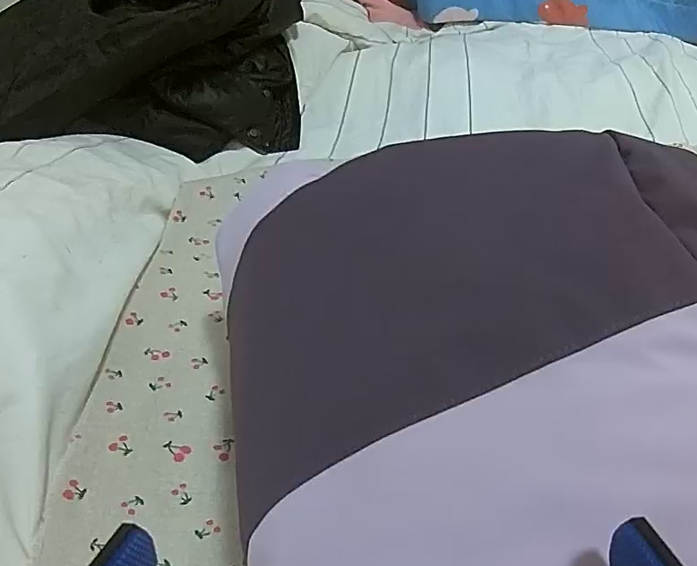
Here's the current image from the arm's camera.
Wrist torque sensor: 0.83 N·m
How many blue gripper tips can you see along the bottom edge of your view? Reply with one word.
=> Two
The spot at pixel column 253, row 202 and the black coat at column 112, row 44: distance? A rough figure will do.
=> around 361 millimetres
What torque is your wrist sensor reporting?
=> 0.83 N·m
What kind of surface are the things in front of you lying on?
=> A bed with rumpled bedding
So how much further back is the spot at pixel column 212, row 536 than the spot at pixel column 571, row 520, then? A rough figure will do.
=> around 142 millimetres
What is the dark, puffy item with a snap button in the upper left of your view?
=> It is a black puffer jacket.
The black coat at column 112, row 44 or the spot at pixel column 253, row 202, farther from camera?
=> the black coat at column 112, row 44
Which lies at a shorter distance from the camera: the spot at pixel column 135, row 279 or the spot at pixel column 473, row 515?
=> the spot at pixel column 473, row 515
